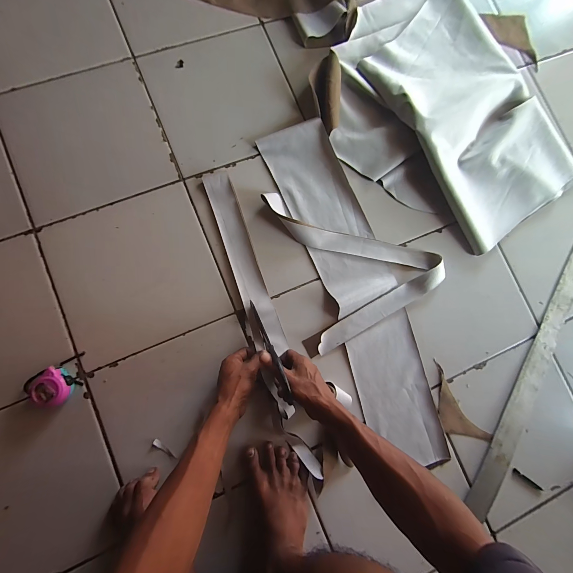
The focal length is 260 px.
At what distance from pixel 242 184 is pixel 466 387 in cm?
63.3

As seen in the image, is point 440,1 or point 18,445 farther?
point 440,1

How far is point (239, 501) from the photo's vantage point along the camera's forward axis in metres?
0.488

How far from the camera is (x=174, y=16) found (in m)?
0.580

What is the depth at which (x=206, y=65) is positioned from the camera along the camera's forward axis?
1.895 ft

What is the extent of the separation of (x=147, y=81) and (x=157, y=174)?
0.211 meters

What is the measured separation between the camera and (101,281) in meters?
0.510

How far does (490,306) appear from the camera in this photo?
572mm

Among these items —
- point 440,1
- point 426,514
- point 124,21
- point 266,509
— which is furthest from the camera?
point 440,1

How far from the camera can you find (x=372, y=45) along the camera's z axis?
615mm

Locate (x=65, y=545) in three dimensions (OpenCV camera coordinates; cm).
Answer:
(-38.7, 45.3, 46.1)

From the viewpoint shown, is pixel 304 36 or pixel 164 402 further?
pixel 304 36

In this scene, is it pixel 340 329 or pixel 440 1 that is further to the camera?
pixel 440 1

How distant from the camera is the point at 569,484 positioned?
1.756 feet

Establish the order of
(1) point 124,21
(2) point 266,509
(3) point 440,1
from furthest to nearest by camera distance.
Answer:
(3) point 440,1 → (1) point 124,21 → (2) point 266,509

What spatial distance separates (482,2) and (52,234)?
114.3 cm

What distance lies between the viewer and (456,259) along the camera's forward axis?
0.580 m

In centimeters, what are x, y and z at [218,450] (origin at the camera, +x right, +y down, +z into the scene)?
(-9.8, 23.5, 37.7)

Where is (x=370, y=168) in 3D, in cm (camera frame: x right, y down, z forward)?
(18.5, -26.0, 58.1)

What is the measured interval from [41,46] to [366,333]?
89.5 centimetres

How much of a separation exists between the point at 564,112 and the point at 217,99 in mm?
861

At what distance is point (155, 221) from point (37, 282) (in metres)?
0.239

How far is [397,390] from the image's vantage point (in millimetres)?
535
